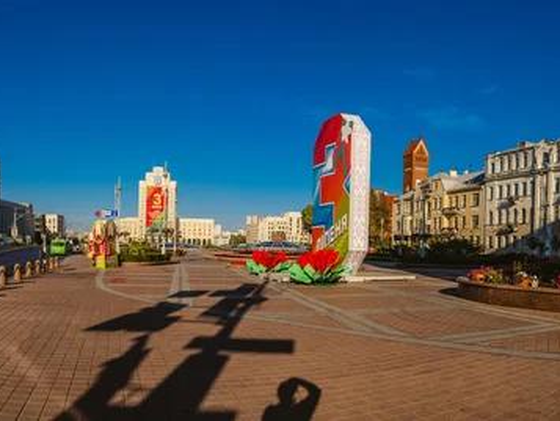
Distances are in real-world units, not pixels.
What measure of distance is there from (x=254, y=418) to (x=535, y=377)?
13.0 feet

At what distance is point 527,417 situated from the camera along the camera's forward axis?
16.6ft

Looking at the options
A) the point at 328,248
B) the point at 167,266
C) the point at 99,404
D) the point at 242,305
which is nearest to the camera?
the point at 99,404

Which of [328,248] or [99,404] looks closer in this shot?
[99,404]

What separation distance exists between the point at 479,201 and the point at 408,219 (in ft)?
49.8

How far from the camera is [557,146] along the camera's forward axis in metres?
53.0

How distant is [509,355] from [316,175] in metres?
16.7

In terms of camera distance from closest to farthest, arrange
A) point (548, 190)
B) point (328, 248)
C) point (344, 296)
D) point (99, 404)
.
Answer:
point (99, 404)
point (344, 296)
point (328, 248)
point (548, 190)

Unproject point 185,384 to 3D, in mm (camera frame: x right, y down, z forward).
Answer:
(-1146, 2134, 6115)

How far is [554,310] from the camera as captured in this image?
1260cm

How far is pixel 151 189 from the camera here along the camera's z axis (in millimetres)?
44872

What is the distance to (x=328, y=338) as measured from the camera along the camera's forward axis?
8.99 m

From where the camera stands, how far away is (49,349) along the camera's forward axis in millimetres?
7964

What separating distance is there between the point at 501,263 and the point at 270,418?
3628 cm

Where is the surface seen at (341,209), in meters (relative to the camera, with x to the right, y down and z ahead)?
(2.69, -0.03, 21.19)

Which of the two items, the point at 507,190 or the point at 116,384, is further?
the point at 507,190

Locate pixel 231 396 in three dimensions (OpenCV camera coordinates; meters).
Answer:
(-0.55, 2.13, 5.66)

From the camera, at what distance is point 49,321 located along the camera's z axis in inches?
419

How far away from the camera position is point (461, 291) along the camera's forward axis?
1590 centimetres

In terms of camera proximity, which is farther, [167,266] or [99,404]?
[167,266]

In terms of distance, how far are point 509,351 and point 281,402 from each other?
4.54 m

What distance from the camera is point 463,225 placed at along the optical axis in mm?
64435

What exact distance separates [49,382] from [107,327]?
3733mm
